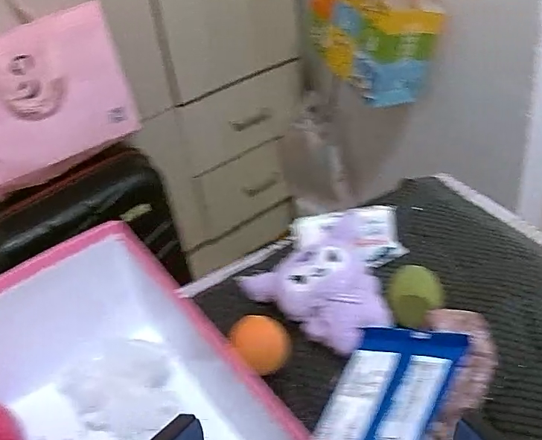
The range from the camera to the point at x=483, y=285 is 44.1cm.
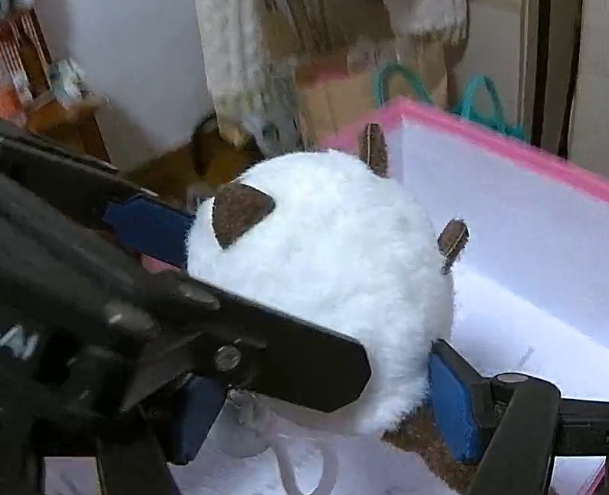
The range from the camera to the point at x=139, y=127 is 154.6cm.
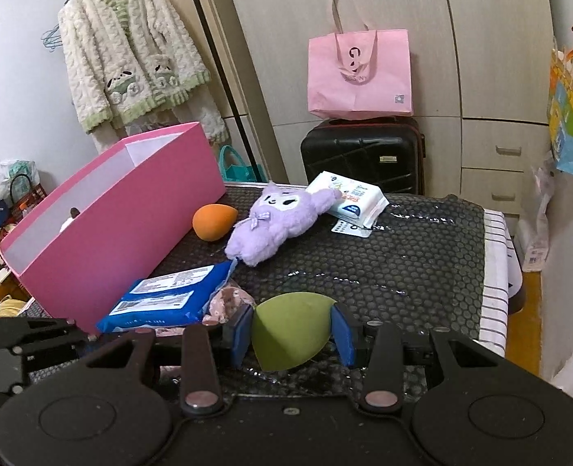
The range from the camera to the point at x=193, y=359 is 7.4cm.
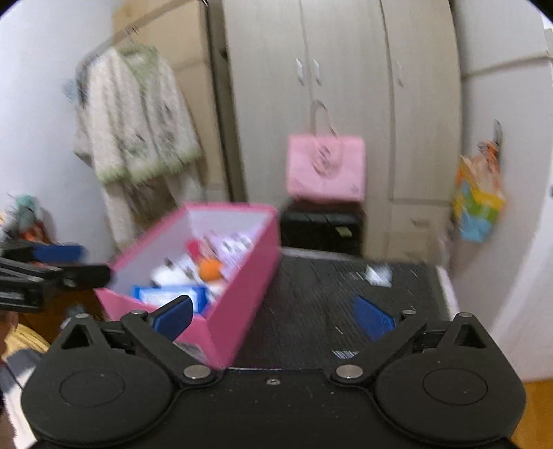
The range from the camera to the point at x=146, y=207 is 155.6cm.
